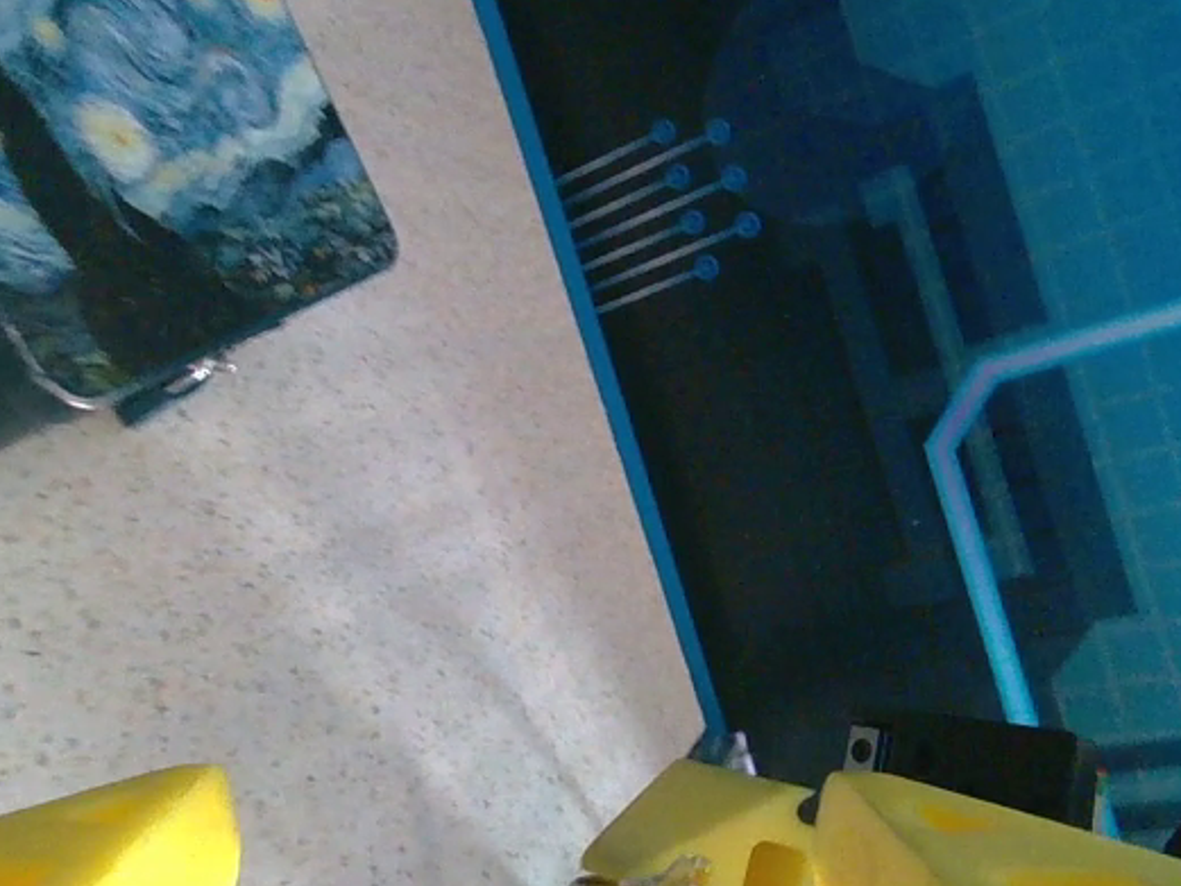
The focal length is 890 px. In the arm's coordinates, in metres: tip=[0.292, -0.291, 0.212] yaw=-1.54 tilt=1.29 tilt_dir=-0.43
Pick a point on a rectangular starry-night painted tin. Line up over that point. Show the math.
Rectangular starry-night painted tin: at (75, 173)
Going straight down, the gripper lands: left of the image
Gap right in the image ≈ -0.023 m, after correcting for the viewing angle (in raw pixels, the point is right of the landing spot)
Gap up in the image ≈ 0.163 m
Image right, in the arm's axes = (cos(yaw), sin(yaw)) = (cos(-1.54), sin(-1.54)) = (0.031, -1.000)
Image up, in the arm's axes = (-sin(yaw), cos(yaw)) = (1.000, 0.031)
Move = gap right * image right + gap up * image up = -0.023 * (0.031, -1.000) + 0.163 * (1.000, 0.031) = (0.162, 0.028) m
Target = tip + move = (0.292, -0.291) + (0.162, 0.028) = (0.454, -0.263) m
Length of the move = sqrt(0.162^2 + 0.028^2) = 0.164 m
Lined up before moving (within 0.02 m)? 0.164 >= 0.02, so no
